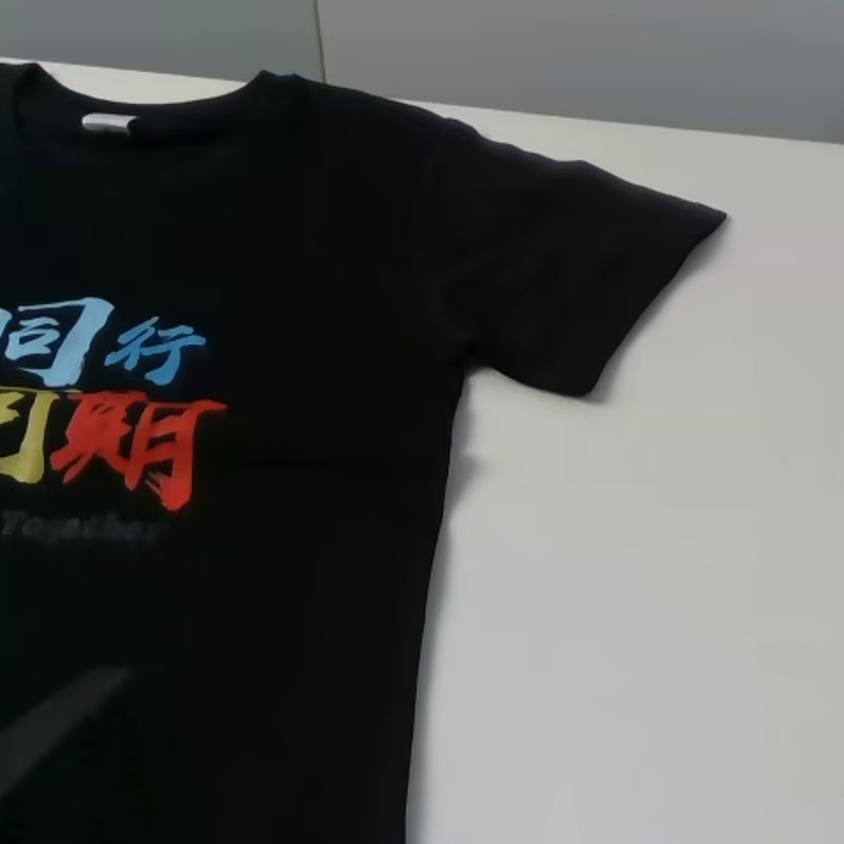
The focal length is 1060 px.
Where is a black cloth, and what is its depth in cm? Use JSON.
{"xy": [238, 298], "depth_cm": 54.3}
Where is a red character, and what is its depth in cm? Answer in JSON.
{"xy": [97, 429], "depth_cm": 47.6}
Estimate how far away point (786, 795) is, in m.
0.38
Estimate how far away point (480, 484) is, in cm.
47.0
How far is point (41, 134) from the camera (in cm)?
63.4
